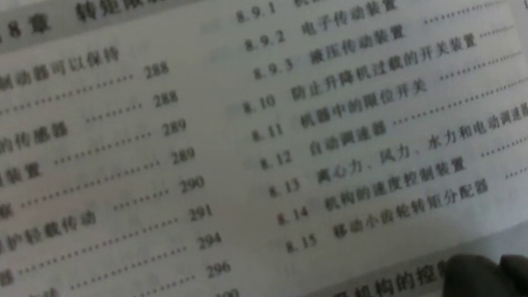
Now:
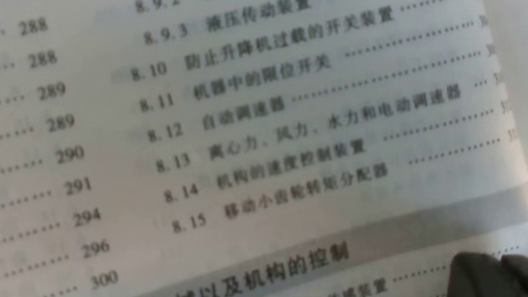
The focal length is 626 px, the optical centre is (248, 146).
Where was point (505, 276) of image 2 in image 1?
on the gripper
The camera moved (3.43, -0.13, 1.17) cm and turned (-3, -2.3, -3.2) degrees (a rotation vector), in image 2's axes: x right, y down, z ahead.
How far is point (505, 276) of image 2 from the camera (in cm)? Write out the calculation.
Match in image 1: it moves with the camera, so can't triangulate
Depth ≈ 10.1 cm
